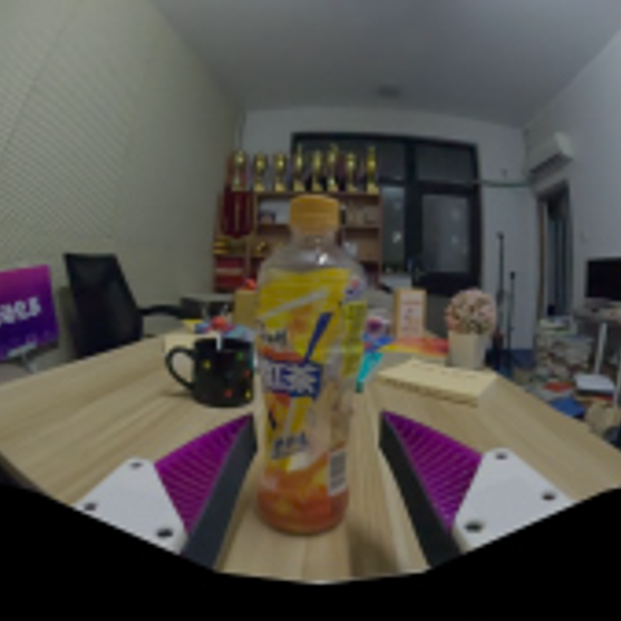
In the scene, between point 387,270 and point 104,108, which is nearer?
point 104,108

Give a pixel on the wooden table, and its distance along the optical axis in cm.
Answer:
[93,417], 30.1 cm

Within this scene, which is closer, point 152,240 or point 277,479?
point 277,479

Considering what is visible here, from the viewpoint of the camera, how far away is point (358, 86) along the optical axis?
2919 millimetres

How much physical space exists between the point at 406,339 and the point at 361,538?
2.021 ft

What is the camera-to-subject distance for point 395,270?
11.998 feet

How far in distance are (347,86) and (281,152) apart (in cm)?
116.8

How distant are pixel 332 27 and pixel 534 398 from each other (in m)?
2.951

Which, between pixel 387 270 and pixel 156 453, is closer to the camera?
pixel 156 453

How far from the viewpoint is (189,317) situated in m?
1.648

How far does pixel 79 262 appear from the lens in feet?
4.193

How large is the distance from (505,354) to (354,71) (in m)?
3.593

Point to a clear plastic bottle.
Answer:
(306, 380)

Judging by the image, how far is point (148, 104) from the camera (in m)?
1.843

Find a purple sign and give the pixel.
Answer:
(9, 314)

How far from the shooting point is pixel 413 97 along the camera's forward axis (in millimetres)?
3002

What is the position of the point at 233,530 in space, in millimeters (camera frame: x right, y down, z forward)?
(-56, 157, 183)

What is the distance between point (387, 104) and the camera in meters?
3.256

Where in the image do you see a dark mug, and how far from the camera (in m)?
(211, 365), 0.388 m

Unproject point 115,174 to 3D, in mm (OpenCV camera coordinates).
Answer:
(-1324, -890, 1726)

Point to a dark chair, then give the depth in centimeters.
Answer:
[101,299], 139.0 centimeters

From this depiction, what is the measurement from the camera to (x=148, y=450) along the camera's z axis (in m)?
0.266
